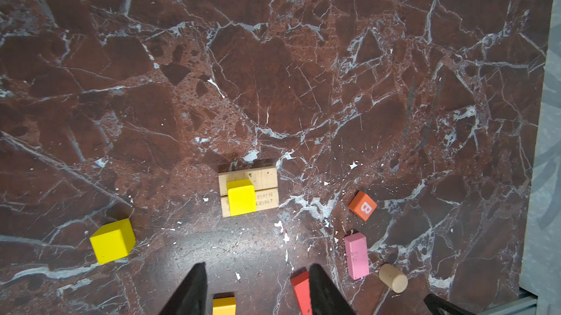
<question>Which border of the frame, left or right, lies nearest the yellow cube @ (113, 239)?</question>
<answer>left</answer>
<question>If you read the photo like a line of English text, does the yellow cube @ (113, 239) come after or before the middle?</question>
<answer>before</answer>
